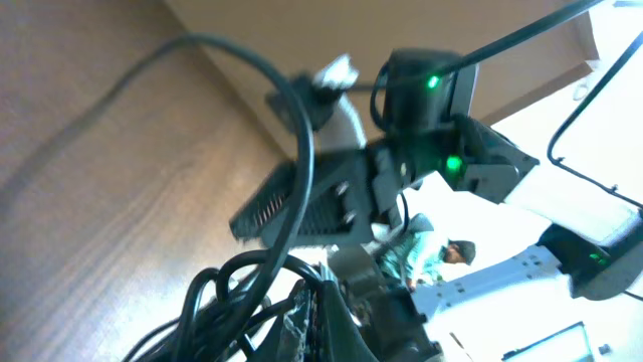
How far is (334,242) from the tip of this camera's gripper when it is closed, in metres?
0.133

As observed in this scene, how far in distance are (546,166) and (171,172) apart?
16.92 inches

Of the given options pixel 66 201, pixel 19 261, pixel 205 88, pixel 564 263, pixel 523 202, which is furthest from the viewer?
pixel 205 88

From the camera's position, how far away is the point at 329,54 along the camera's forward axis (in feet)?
2.630

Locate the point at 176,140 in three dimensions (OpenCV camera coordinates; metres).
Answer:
(-0.213, -0.060, 0.475)

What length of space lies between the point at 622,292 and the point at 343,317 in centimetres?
48.0

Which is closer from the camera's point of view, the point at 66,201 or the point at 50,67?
the point at 66,201

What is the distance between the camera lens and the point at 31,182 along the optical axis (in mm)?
260

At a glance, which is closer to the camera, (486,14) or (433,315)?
(433,315)

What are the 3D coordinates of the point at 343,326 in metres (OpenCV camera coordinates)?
(0.004, 0.030, 0.067)

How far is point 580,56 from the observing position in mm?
788

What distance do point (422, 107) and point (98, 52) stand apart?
42.3 cm

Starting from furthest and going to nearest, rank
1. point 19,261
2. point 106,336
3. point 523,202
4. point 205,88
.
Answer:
point 205,88 → point 523,202 → point 106,336 → point 19,261

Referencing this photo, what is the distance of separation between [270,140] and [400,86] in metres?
0.637

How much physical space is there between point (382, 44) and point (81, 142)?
2.197ft

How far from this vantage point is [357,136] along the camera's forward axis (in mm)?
260

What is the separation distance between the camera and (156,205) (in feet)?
1.208

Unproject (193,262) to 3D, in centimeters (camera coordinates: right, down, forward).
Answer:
(-14.7, 9.3, 37.0)

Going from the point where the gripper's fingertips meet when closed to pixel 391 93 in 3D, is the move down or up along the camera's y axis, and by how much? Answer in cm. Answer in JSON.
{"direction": "up", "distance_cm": 10.7}

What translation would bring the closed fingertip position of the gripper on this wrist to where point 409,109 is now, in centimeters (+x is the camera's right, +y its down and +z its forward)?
(7.2, -9.3, 17.2)

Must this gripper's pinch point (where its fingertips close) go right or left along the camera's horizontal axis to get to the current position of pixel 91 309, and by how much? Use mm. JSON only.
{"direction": "left", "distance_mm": 176}

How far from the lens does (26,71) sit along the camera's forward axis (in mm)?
312

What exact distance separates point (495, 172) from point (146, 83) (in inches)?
18.92

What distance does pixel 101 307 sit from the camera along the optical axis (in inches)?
10.08

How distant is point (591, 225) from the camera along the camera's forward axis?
36.1 cm

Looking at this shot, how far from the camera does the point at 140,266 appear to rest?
1.007 ft

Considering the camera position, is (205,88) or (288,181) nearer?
(288,181)
